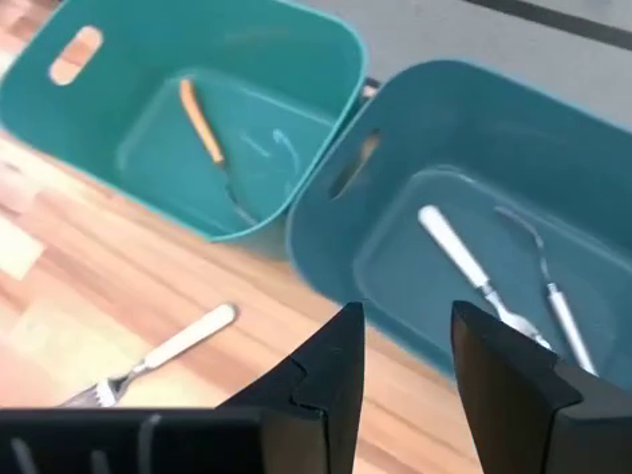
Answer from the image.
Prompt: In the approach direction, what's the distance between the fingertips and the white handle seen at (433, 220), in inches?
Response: 10.3in

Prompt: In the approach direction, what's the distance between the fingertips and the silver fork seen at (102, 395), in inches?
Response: 8.2in

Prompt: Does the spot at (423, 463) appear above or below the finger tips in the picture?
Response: Below

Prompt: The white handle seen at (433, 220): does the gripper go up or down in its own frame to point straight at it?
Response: Down

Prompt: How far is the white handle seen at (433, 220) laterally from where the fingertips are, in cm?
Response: Right 4.2cm

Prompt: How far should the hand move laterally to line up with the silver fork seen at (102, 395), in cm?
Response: Left 24.3cm

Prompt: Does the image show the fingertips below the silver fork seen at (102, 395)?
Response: No

